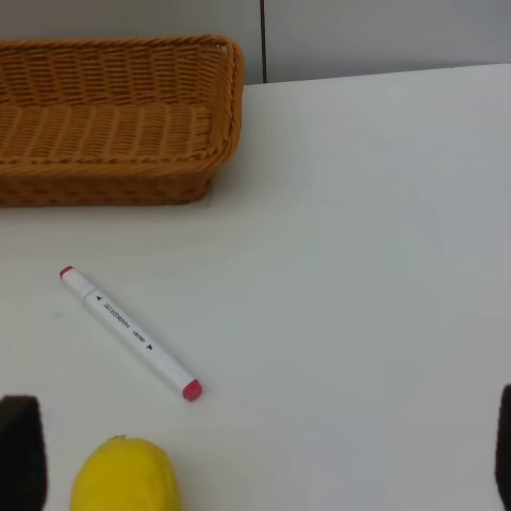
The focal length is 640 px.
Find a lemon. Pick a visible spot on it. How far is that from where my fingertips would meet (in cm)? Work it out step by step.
Where the fingertips would meet: at (273, 424), depth ≈ 12.0 cm
Lemon: at (124, 480), depth ≈ 33.4 cm
Ahead = object depth - fingertip depth = 33.4 - 12.0 = 21.4 cm
Right of the fingertips ≈ -6.9 cm
Down from the fingertips ≈ 8.3 cm
Distance = sqrt(ahead^2 + right^2 + down^2) = sqrt(21.4^2 + (-6.9)^2 + 8.3^2) = 24.0 cm
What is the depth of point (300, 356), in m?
0.44
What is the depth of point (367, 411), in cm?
40.7
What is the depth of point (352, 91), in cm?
63.4
